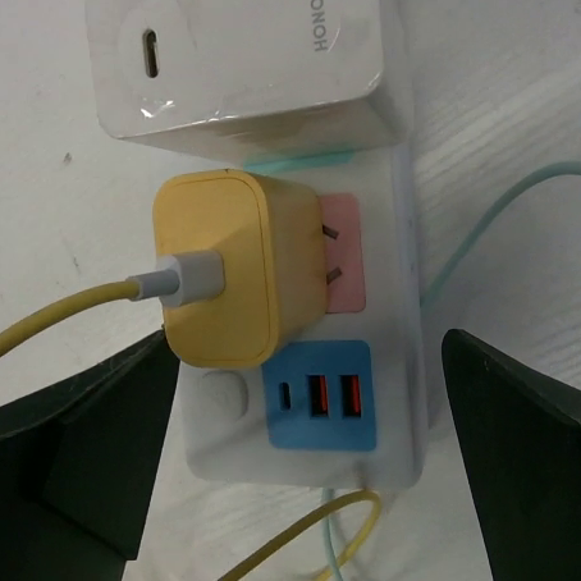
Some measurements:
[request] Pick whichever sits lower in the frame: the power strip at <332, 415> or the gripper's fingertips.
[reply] the power strip at <332, 415>
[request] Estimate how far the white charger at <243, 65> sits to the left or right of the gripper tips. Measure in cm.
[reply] 1.1 left
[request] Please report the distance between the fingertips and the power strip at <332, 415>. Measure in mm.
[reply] 22
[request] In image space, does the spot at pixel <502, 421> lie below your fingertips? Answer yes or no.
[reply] yes
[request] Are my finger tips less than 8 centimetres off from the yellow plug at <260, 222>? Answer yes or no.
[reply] yes
